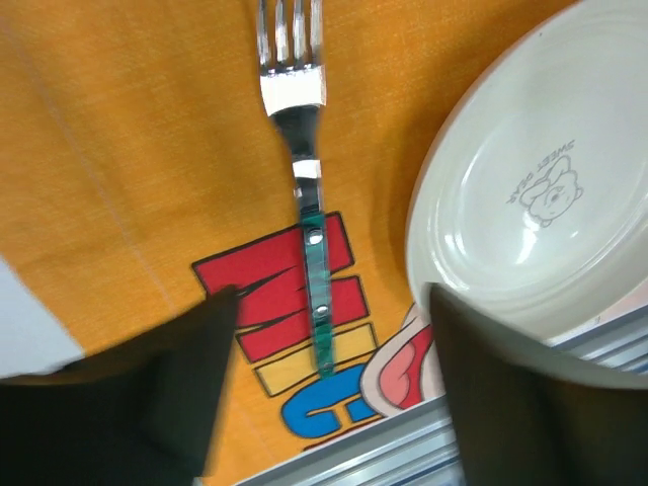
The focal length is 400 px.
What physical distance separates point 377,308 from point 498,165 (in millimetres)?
101

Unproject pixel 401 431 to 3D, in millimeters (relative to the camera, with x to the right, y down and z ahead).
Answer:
(58, 150, 314)

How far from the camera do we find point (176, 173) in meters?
0.159

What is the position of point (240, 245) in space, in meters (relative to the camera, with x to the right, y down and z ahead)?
(-0.041, 0.001, 0.183)

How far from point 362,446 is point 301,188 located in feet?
0.754

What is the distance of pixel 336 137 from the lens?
0.170 meters

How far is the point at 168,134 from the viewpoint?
0.151 m

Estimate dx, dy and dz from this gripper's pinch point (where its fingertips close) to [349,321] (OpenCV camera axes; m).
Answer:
(0.011, 0.026, 0.080)

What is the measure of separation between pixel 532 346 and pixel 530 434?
0.069 feet

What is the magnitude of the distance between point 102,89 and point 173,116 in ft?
0.080

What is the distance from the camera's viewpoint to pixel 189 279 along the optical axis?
0.607 feet

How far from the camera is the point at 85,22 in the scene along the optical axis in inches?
5.02

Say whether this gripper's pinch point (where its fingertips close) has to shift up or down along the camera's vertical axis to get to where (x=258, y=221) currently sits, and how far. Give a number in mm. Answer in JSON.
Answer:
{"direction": "up", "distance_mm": 29}

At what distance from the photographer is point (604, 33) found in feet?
0.557

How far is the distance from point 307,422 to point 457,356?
185 mm

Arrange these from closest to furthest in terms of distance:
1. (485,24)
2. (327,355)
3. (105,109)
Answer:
(105,109)
(485,24)
(327,355)

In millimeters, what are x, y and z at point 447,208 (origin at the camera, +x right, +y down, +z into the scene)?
(59, -18, 198)

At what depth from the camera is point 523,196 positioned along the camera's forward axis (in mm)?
216

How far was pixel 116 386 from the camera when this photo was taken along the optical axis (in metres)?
0.067

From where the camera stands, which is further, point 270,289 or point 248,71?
point 270,289

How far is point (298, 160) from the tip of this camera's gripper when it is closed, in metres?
0.059

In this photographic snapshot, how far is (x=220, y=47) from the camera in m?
0.142

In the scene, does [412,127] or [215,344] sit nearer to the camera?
[215,344]

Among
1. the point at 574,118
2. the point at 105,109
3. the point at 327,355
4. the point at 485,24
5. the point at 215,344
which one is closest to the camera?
the point at 215,344

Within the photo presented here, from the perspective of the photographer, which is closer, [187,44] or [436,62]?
[187,44]

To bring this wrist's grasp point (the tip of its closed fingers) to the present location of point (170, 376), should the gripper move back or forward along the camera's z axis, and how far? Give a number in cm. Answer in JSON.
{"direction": "back", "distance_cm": 6.1}

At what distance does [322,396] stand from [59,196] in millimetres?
186
